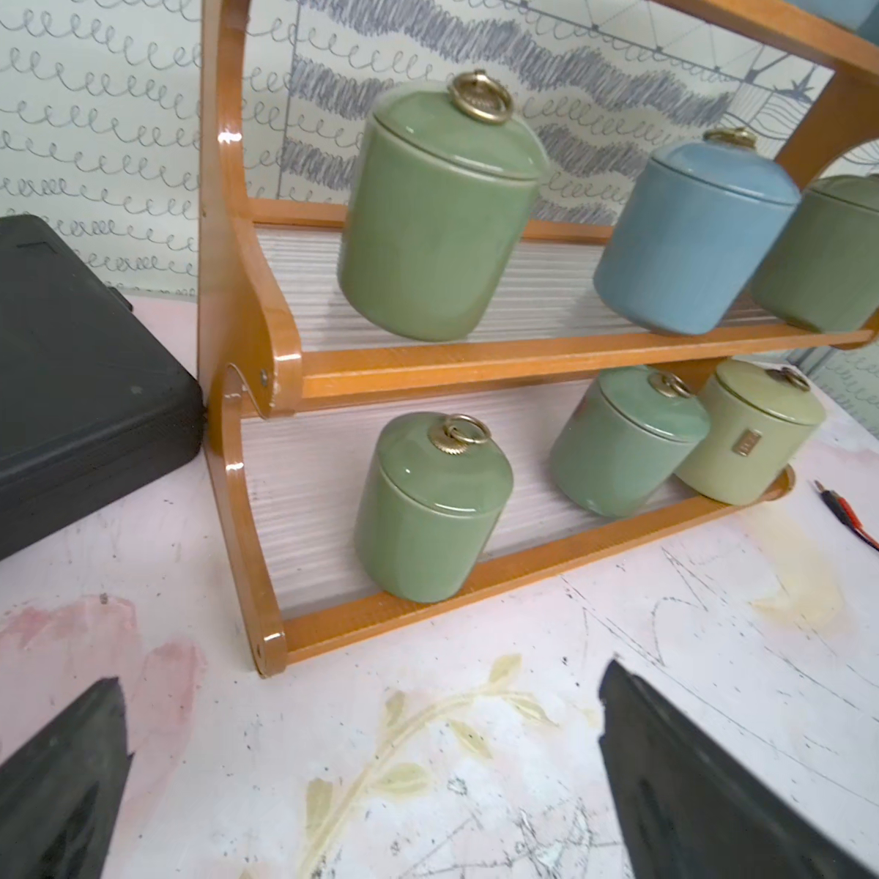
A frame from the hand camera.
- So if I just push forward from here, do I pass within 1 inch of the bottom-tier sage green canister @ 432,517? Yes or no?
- no
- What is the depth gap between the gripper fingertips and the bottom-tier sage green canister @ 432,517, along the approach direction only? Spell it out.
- five inches
